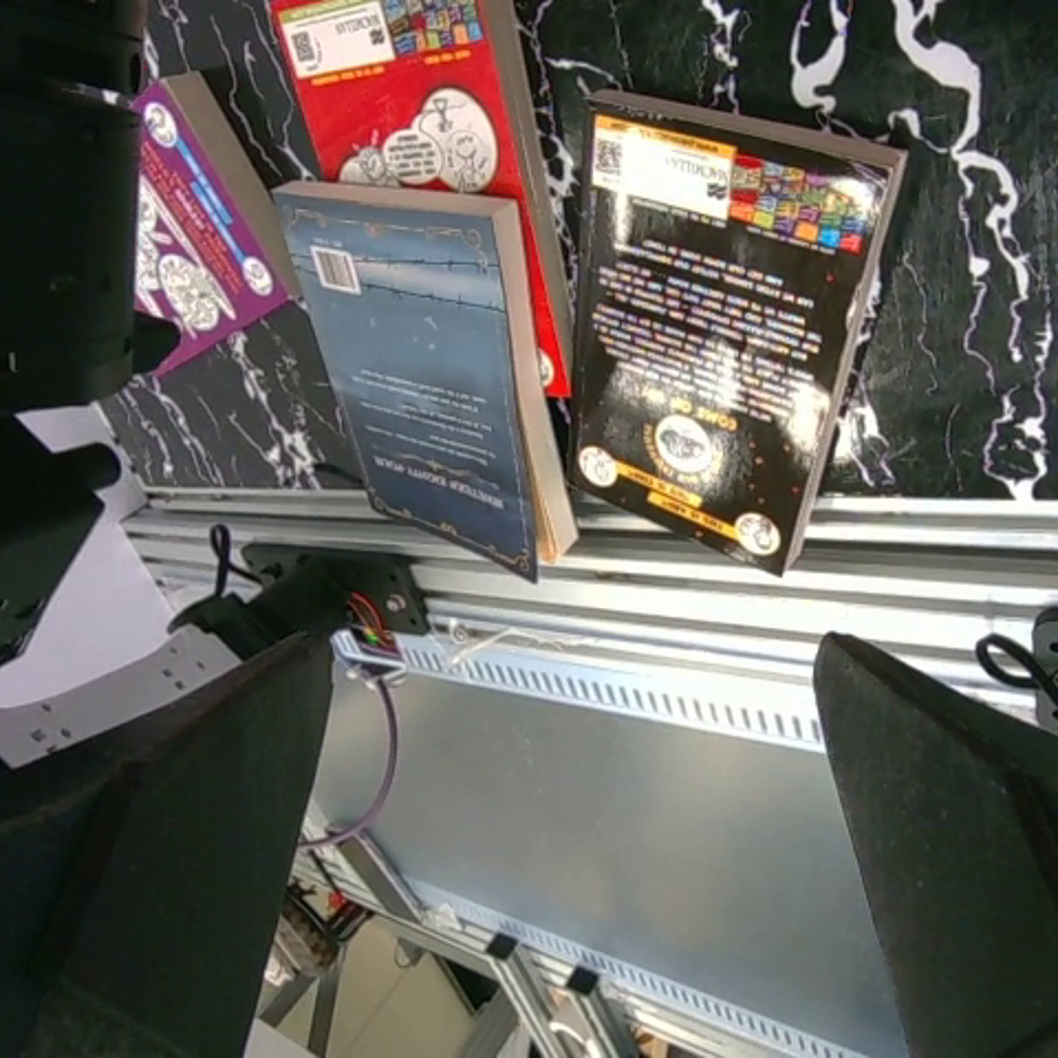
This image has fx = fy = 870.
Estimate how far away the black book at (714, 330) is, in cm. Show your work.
Actual size ≈ 12.9 cm
Edge pixels: (578, 298), (852, 364)
Apparent size = √((852 − 578)² + (364 − 298)²) = 282 px
Distance from the camera = focal length × actual size ÷ apparent size = 870 × 12.9 ÷ 282 = 39.8 cm
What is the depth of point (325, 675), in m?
0.146
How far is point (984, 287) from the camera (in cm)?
32.5
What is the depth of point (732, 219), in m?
0.342
